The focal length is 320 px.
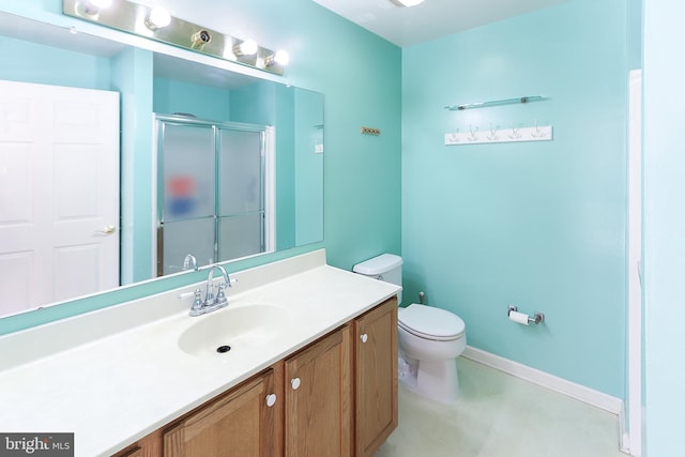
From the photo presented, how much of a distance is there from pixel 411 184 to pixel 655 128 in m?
2.28

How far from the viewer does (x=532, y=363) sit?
2.22m

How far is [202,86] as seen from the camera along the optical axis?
4.70 ft

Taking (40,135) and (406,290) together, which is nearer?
(40,135)

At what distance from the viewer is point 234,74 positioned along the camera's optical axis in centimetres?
153

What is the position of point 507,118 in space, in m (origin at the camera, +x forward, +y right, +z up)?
(2.20, 1.13, 0.76)

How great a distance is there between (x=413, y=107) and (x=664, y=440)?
99.8 inches

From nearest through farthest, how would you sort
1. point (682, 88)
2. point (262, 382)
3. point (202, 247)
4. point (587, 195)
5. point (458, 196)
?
point (682, 88), point (262, 382), point (202, 247), point (587, 195), point (458, 196)

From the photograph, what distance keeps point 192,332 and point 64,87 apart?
96 cm

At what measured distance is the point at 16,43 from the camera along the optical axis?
3.27ft

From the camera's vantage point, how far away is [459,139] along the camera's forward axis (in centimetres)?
240

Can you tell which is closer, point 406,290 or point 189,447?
point 189,447

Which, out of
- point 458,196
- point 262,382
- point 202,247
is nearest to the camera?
point 262,382

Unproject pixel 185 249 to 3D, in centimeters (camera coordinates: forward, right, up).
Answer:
(141, -69, -9)

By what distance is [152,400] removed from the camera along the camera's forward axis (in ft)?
2.66

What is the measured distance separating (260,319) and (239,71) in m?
1.18

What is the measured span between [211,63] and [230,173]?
19.6 inches

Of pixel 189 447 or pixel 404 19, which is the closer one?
pixel 189 447

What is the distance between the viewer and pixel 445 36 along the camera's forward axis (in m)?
2.41

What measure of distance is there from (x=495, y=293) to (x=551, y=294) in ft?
1.16

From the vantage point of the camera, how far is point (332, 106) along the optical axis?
2.05 m

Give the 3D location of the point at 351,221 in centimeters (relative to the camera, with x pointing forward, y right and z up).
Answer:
(224, 6, 5)

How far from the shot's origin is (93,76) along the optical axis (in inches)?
44.8
